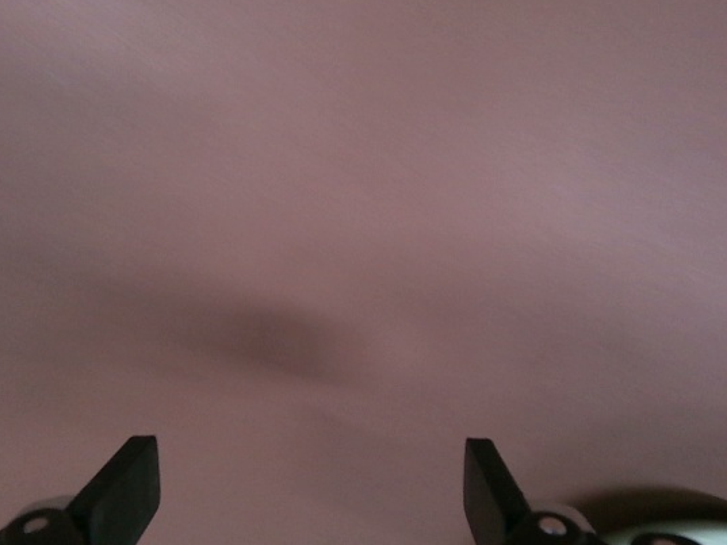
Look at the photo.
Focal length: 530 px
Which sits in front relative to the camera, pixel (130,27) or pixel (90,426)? pixel (130,27)
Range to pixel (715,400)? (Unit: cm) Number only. 23.3
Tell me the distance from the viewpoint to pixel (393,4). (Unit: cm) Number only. 19.2
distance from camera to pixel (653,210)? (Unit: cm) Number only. 21.3
